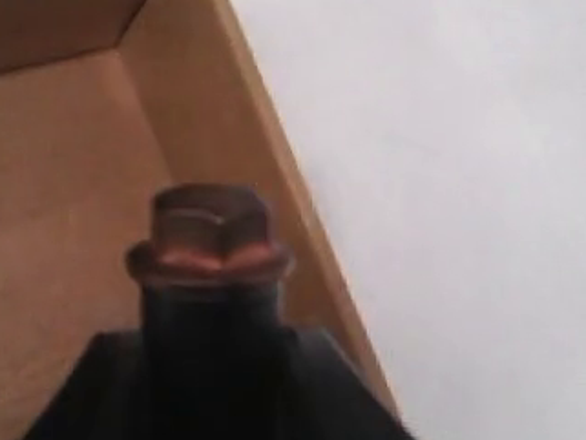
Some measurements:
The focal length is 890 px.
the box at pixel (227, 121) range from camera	7.3 inches
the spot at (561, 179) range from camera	11.3 inches
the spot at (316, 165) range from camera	9.6 inches
